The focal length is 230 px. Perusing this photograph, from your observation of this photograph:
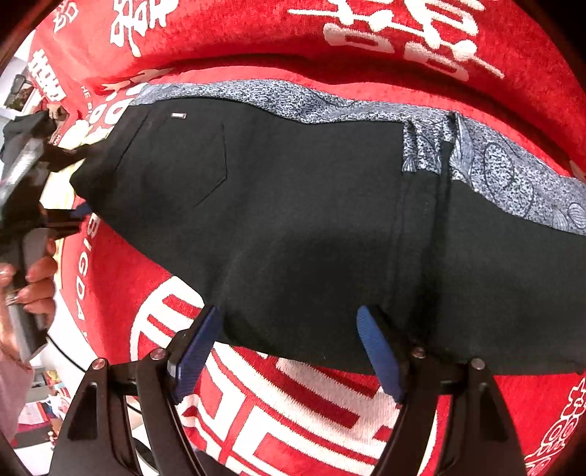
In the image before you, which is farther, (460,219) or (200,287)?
(200,287)

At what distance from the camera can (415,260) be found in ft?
0.382

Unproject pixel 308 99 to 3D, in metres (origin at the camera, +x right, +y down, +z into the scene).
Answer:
(0.016, -0.129, 0.163)

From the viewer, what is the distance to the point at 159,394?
0.173 feet

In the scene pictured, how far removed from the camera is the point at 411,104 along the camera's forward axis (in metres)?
0.155

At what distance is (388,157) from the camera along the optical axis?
0.135 m

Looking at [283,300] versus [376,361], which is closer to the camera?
[376,361]

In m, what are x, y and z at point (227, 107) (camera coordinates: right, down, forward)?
(-0.060, -0.138, 0.181)

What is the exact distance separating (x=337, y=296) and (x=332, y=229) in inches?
1.56

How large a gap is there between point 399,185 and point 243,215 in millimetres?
109

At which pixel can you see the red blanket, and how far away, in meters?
[293,410], 0.128 meters

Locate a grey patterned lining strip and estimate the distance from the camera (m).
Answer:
(278, 99), 0.167 m

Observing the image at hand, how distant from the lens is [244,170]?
6.57 inches

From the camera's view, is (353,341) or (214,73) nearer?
(353,341)

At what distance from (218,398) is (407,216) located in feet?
0.641

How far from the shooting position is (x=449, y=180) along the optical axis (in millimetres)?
116

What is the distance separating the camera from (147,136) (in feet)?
0.676

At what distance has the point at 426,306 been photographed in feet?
0.354

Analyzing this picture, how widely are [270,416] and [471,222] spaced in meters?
0.187
